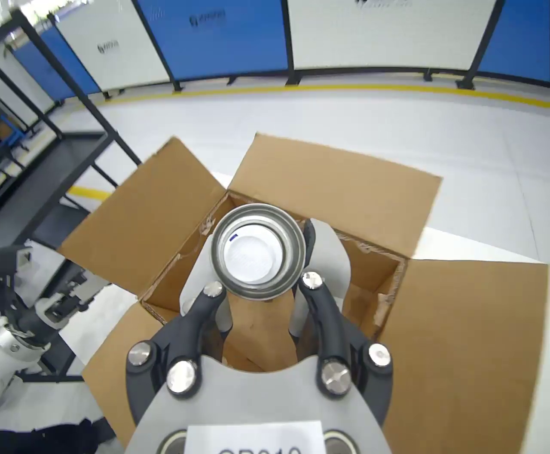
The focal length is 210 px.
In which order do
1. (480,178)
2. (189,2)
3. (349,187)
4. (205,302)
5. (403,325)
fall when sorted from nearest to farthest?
(205,302), (403,325), (349,187), (480,178), (189,2)

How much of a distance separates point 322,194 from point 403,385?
0.238 metres

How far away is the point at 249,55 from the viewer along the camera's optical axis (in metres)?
1.918

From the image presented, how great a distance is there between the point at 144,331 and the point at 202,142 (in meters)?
1.781

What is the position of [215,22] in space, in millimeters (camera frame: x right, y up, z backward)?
(-452, 1807, -1728)

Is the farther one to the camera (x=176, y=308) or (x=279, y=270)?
(x=176, y=308)

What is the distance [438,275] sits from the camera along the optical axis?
216 millimetres

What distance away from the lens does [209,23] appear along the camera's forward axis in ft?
5.719

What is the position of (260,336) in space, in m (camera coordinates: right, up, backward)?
(-0.012, -0.207, -0.378)

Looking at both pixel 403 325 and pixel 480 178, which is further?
pixel 480 178

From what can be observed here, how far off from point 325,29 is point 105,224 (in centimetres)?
222.6

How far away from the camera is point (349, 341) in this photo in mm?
72

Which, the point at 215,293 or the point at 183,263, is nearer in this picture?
the point at 215,293

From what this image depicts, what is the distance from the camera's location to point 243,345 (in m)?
0.376

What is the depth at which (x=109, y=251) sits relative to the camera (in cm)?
27.3

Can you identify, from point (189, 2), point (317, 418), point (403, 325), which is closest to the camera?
point (317, 418)

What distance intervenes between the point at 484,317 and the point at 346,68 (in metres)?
2.337

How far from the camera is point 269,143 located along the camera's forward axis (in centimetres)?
37.1

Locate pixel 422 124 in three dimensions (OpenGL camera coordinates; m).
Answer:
(1.139, 0.729, -1.422)

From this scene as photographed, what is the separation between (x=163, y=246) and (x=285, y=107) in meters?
1.920

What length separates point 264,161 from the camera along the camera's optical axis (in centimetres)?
36.4

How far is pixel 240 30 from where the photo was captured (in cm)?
174.5

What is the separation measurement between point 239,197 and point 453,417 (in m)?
0.352
